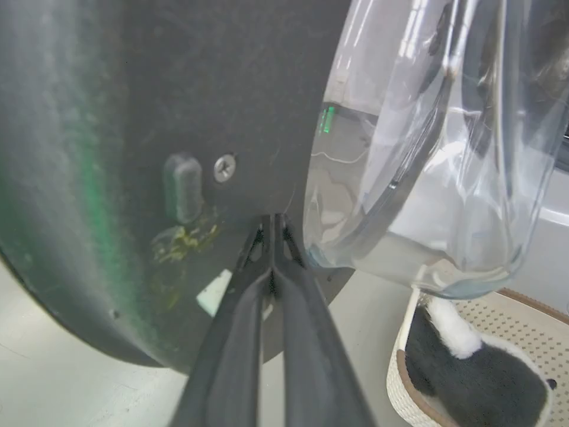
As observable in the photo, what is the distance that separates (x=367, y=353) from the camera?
0.54 metres

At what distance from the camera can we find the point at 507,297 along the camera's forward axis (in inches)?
17.73

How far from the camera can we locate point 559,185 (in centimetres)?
42.3

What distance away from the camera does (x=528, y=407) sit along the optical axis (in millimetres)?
373

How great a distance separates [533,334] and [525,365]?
8.9 centimetres

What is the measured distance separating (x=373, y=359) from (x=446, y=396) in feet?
0.40

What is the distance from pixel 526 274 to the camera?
52.7 centimetres

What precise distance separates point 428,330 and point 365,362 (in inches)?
5.10

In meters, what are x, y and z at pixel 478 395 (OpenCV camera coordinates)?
(0.271, 0.255, 0.401)

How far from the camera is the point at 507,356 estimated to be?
0.41 m

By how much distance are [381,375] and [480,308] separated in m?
0.20

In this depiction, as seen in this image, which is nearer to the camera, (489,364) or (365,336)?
(489,364)

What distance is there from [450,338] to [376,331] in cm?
15.6

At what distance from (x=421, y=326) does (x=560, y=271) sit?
0.865 feet

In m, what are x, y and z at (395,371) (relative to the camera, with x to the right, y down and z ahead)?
(0.163, 0.233, 0.428)

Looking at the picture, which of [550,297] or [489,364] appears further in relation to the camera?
[550,297]

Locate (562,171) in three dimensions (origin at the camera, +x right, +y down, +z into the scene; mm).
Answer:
(408, -61, 411)

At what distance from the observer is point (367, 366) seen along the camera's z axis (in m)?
0.52

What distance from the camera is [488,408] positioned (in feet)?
1.28

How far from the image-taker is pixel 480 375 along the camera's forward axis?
40.8cm
